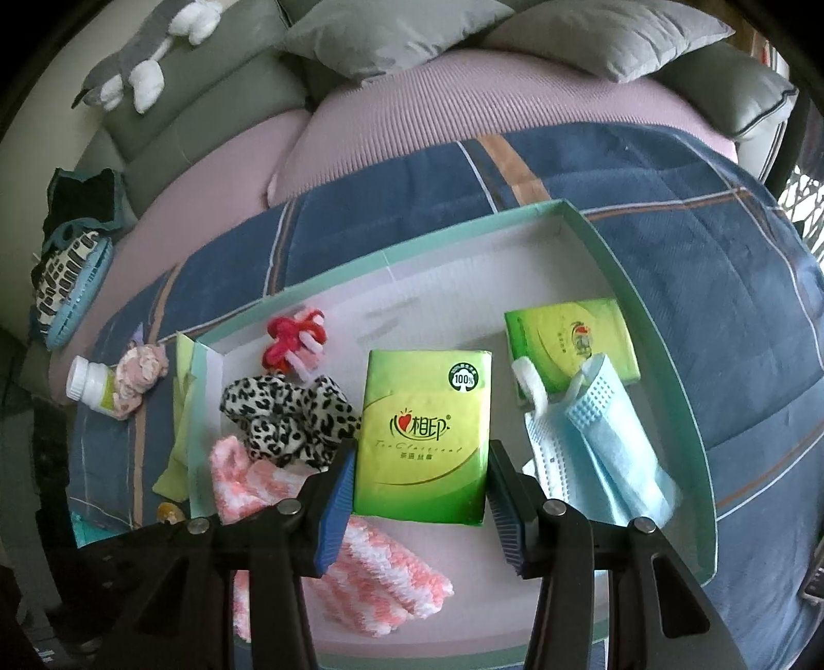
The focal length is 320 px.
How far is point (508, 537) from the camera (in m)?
0.081
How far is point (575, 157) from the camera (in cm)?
21.5
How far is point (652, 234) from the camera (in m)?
0.165
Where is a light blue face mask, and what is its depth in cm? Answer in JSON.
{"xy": [596, 462], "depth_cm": 10.8}
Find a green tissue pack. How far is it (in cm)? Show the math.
Location: (425, 424)
Edges: (418, 521), (428, 351)
Apparent size = sqrt((428 - 418)**2 + (521 - 351)**2) = 170 px
Real size ~ 6.3 cm
Depth = focal length * real size / apparent size = 320 * 6.3 / 170 = 11.9 cm
